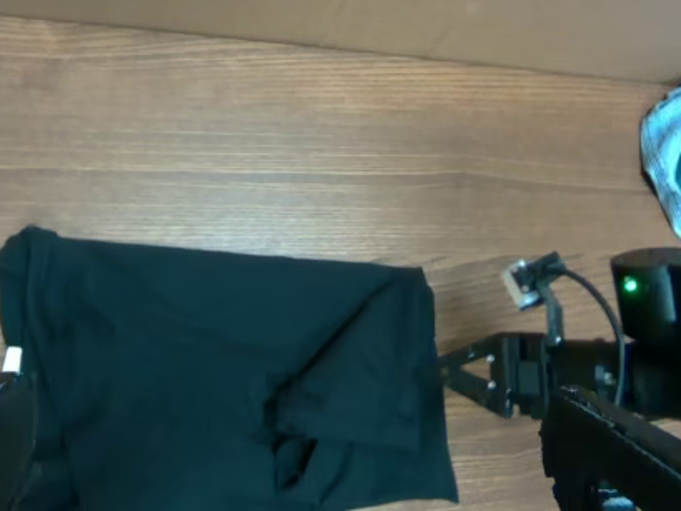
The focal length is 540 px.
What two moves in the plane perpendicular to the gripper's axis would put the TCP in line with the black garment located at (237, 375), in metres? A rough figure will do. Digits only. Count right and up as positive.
(-0.05, -0.28)

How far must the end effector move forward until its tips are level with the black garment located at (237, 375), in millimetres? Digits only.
306

